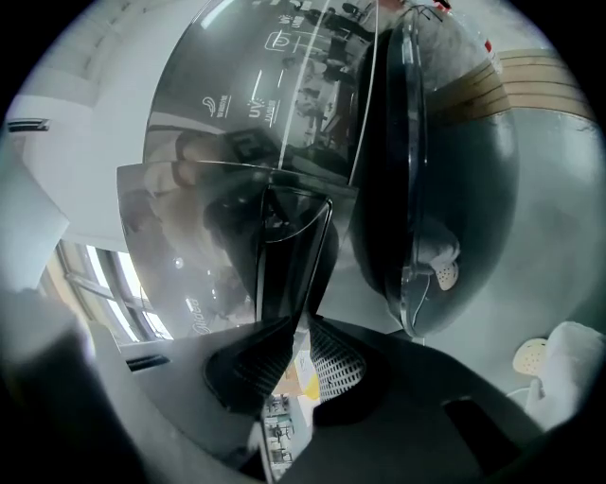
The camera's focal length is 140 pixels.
Estimate how far from the lens the surface at 301,364 is.
approx. 51.4 cm
Camera distance of the surface at 308,367?
approx. 45.4 cm
I'd like to know the distance between the surface at 301,364 and the surface at 308,367.
approx. 8.0 cm
